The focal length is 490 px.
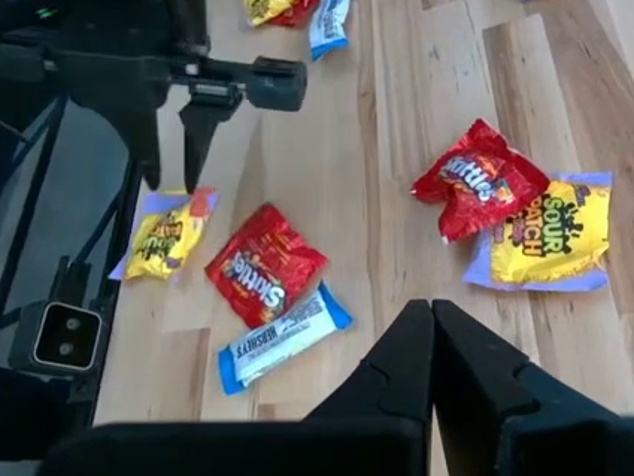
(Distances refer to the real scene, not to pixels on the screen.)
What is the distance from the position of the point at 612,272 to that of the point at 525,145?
3.93 inches

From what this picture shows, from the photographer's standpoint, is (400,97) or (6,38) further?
(400,97)

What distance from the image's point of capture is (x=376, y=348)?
0.079 m

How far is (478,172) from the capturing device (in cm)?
28.5

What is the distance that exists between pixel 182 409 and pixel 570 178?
0.295 m

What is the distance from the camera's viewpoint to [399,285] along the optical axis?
30.4cm

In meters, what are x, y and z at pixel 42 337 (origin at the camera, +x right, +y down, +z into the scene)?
(-0.186, 0.069, 0.361)

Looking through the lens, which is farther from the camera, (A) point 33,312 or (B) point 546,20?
(A) point 33,312

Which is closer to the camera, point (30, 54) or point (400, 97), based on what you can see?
point (30, 54)

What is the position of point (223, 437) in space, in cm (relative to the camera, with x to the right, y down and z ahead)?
(-0.7, 1.4, 3.6)

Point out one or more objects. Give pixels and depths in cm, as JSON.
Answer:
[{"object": "blue-and-white bar", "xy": [284, 339], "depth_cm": 31.0}, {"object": "packet", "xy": [166, 235], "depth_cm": 40.4}]

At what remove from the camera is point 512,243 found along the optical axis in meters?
0.266

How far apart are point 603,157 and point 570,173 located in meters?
0.022

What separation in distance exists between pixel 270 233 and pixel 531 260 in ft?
0.602

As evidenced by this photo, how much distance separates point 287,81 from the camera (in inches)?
11.76

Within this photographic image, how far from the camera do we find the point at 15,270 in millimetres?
1886

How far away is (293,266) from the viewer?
33.7 centimetres

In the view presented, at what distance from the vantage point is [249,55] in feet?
1.529
